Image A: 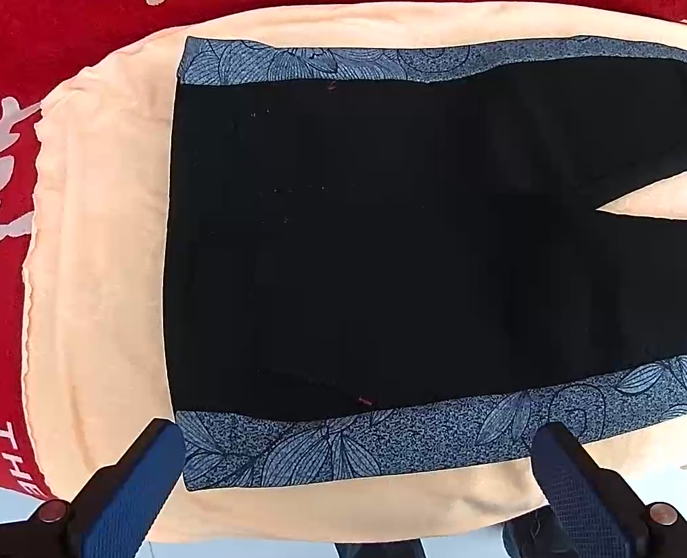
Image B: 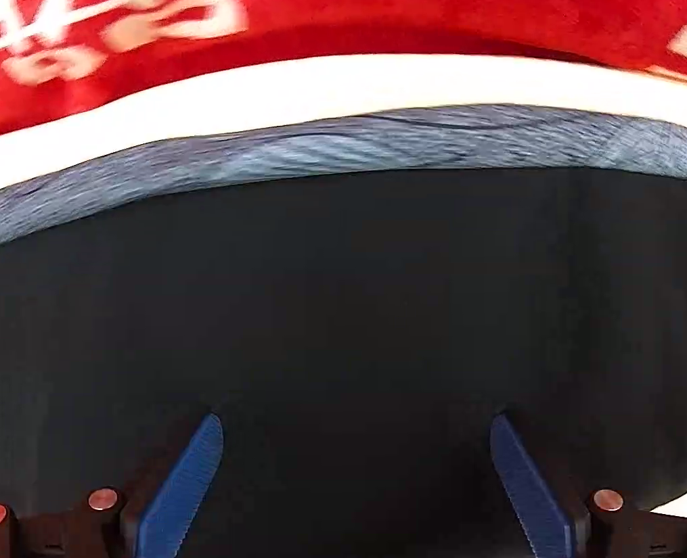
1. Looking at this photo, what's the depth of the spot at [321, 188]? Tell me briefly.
About 162 mm.
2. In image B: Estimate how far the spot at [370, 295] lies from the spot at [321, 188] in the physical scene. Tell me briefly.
About 48 mm.
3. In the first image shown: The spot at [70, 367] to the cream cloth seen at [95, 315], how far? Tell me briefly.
Estimated: 53 mm.
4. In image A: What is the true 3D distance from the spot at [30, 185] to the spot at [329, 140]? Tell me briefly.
roughly 325 mm
